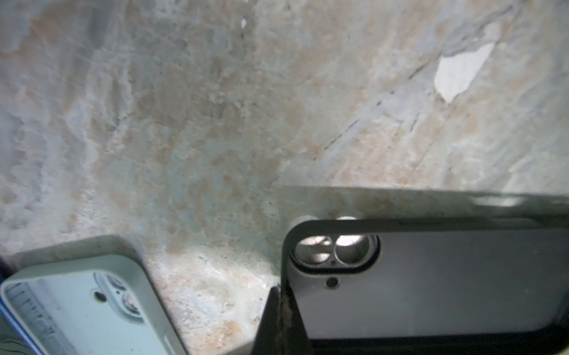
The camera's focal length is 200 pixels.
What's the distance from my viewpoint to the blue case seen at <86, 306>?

roughly 0.113 meters

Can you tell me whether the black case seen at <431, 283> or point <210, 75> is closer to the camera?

point <210, 75>

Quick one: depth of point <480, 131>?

roughly 0.079 meters

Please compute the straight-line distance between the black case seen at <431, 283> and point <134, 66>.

roughly 0.157 meters

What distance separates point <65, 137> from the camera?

roughly 0.084 meters

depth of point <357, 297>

roughly 0.101 meters

